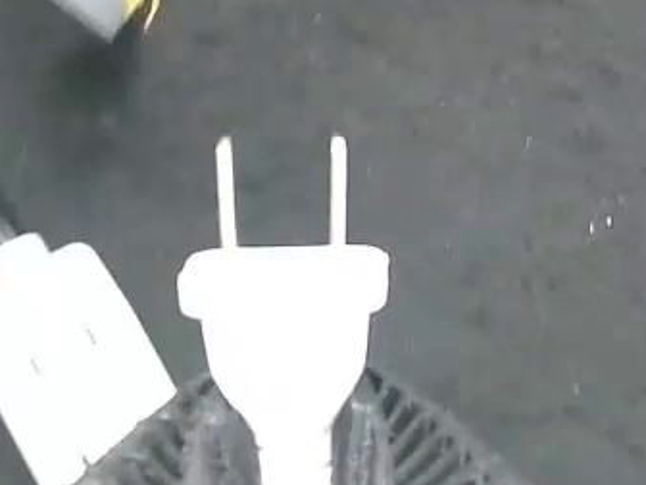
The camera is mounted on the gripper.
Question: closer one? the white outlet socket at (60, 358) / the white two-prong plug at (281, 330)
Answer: The white two-prong plug

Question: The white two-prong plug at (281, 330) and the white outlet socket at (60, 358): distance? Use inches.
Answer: About 3.7 in

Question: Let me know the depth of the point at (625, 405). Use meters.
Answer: About 0.213 m

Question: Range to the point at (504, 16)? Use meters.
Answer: About 0.231 m

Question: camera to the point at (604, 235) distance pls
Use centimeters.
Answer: About 22.3 cm

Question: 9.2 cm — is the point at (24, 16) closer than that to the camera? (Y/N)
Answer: N

